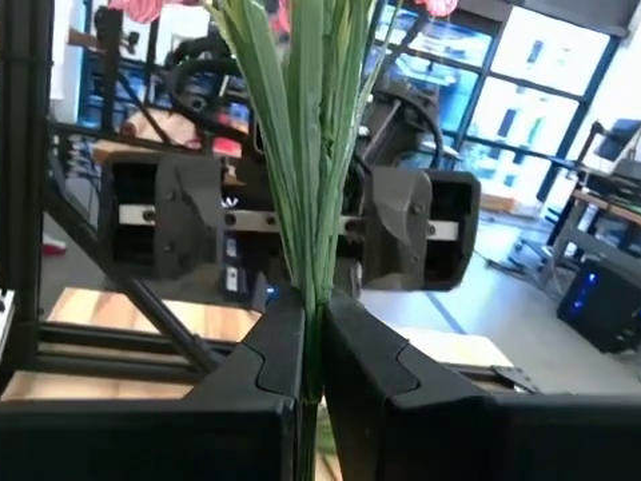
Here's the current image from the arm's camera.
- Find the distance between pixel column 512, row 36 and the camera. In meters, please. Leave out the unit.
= 4.64
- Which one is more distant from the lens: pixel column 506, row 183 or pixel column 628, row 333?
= pixel column 506, row 183
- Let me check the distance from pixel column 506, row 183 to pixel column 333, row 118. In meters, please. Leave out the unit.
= 5.46
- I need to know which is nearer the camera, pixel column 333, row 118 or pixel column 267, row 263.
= pixel column 333, row 118
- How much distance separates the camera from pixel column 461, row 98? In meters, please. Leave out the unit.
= 4.77
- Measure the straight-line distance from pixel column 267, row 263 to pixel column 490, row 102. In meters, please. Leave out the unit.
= 5.16
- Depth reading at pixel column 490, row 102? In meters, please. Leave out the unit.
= 4.81
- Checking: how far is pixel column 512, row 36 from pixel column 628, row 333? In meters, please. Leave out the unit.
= 3.20
